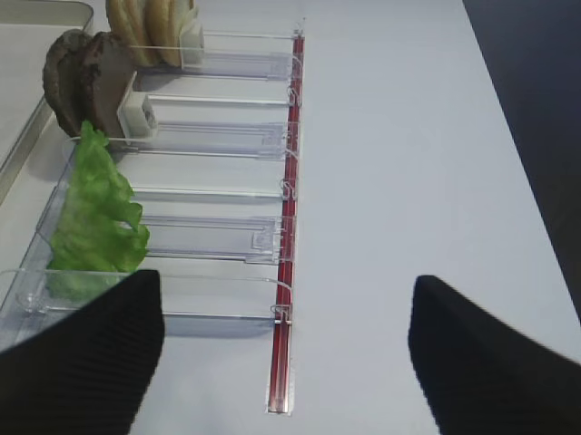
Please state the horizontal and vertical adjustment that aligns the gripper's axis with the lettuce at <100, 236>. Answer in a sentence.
The gripper should go 11.9 cm left and 5.3 cm down.

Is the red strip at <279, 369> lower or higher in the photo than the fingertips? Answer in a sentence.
The red strip at <279, 369> is lower in the photo.

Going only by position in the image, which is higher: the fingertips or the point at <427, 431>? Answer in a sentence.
The fingertips are higher in the image.

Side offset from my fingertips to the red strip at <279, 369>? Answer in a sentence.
It's 0.8 cm left.

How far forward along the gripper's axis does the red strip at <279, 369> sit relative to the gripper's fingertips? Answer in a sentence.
It's 12.0 cm.

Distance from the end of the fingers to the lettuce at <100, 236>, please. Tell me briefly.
19.7 cm, roughly.

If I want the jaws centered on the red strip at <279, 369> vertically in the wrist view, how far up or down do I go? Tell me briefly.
Should be 13.5 cm down.

